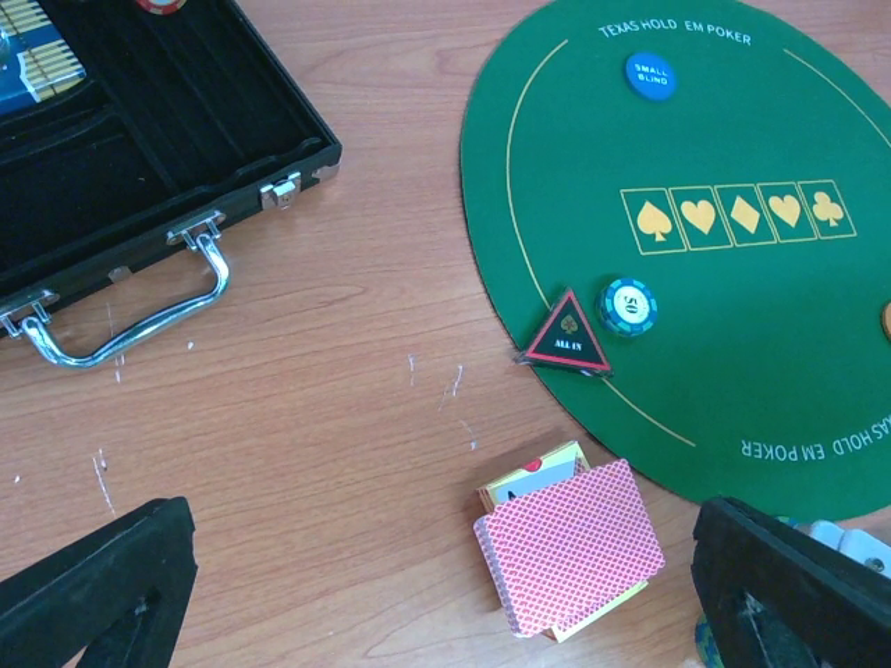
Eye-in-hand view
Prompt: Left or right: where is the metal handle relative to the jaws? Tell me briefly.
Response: For the metal handle, it's left.

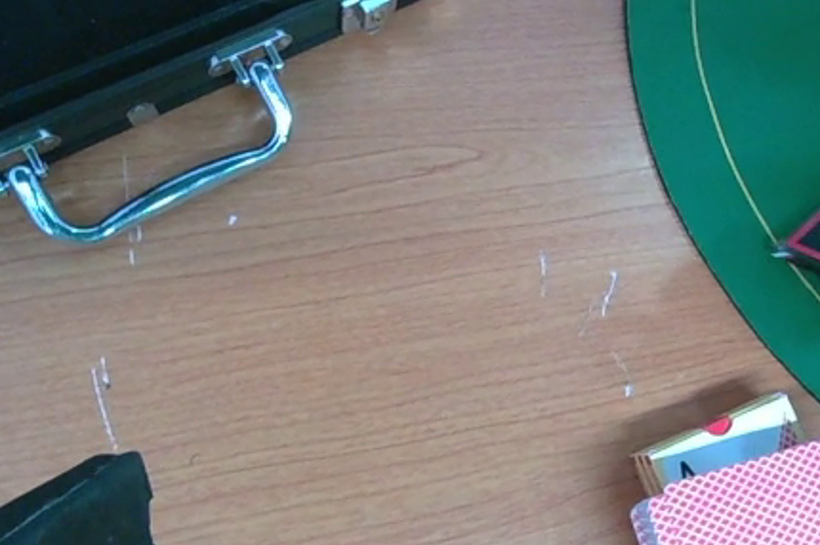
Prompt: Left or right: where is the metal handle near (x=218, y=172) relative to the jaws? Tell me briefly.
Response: For the metal handle near (x=218, y=172), it's left.

